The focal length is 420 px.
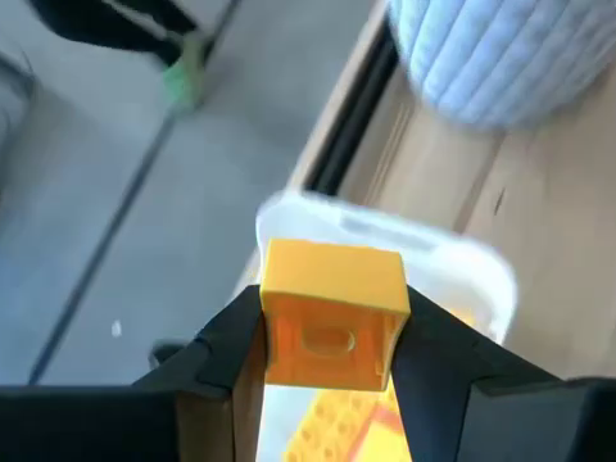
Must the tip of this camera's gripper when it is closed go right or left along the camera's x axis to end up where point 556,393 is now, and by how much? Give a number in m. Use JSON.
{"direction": "right", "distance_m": 0.022}

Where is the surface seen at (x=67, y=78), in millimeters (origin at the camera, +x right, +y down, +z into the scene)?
(-1408, -889, 2355)

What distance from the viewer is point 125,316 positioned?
1554 mm

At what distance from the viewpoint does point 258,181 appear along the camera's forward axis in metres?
1.51

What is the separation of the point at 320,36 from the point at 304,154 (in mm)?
1470

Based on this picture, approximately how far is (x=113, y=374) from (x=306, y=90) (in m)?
1.27

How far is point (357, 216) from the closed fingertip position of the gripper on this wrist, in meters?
0.11

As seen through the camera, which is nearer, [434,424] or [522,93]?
[434,424]

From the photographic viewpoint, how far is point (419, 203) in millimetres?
290

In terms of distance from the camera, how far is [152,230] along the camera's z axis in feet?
5.41

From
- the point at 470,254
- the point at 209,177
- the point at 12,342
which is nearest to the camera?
the point at 470,254

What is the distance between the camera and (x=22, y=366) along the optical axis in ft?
5.53

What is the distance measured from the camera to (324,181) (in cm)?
31.4

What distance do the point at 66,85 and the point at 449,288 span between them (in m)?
2.71

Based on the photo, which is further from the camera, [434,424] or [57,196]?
[57,196]

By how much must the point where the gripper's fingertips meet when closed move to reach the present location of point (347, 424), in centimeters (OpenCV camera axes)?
(1.7, 9.0, 12.8)

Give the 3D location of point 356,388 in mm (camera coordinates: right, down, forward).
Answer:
(11, 37, 99)

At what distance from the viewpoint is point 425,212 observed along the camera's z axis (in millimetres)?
286

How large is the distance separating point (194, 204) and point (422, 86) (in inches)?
56.05

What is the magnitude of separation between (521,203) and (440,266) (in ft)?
0.25

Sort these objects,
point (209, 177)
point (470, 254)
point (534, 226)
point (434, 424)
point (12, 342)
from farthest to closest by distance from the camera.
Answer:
point (12, 342), point (209, 177), point (534, 226), point (470, 254), point (434, 424)

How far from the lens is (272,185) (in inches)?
58.12

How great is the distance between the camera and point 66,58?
2446mm

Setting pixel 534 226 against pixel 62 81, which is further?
pixel 62 81

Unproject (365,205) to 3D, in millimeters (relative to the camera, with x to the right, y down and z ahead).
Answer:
(41, -18, 306)

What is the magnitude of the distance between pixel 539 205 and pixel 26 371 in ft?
6.64

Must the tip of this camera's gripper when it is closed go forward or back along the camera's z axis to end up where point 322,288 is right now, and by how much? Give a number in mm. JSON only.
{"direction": "back", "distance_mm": 23}
